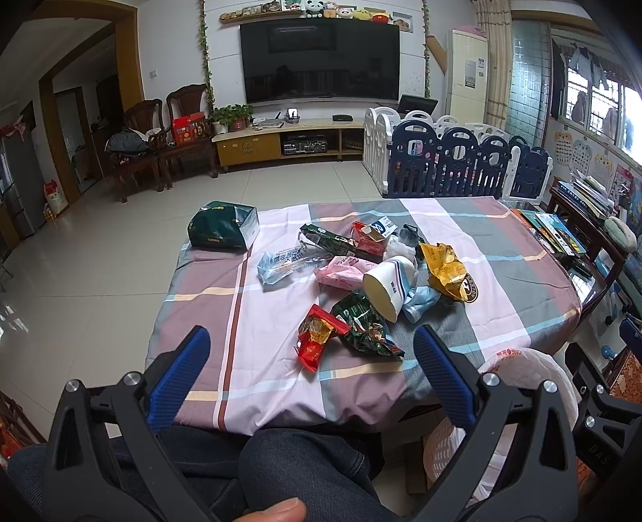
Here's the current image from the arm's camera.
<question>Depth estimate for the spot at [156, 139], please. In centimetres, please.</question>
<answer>It's roughly 194.3 centimetres from the lens.</answer>
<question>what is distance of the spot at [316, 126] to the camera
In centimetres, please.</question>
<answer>Estimated at 209.8 centimetres.</answer>
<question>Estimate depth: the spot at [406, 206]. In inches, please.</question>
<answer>It's 26.4 inches away.</answer>
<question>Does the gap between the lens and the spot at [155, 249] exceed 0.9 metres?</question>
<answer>Yes.</answer>
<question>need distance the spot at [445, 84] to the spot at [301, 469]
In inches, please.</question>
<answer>136.8 inches or so.</answer>
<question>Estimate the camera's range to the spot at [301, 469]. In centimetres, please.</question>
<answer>19.2 centimetres, roughly.</answer>
